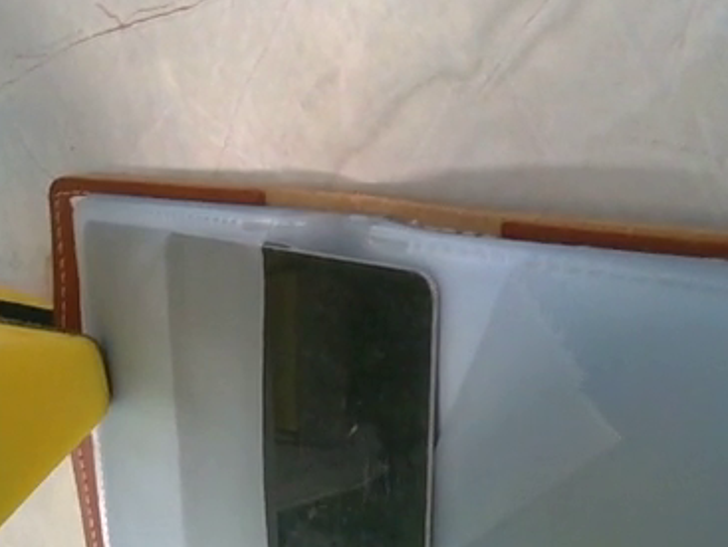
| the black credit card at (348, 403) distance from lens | 4 inches |
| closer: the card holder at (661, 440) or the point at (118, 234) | The card holder at (661, 440) |
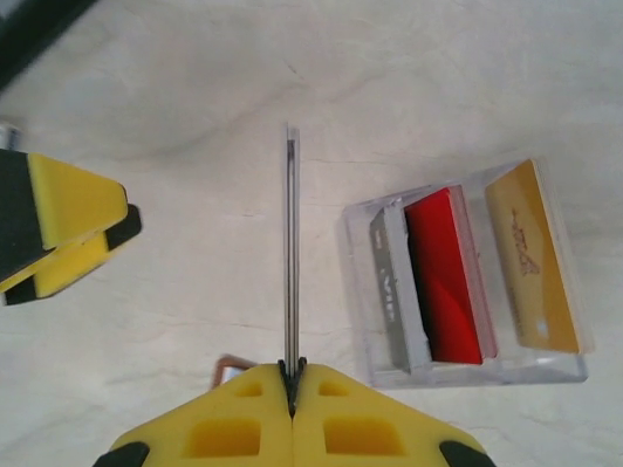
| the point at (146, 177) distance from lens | 15 inches |
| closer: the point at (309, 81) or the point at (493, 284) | The point at (493, 284) |
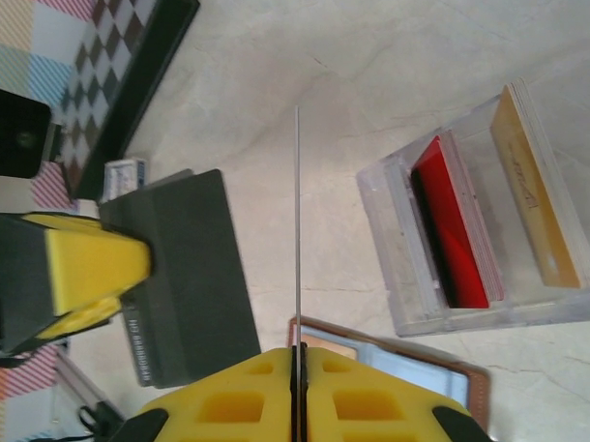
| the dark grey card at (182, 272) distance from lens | 6 inches |
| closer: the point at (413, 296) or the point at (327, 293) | The point at (413, 296) |
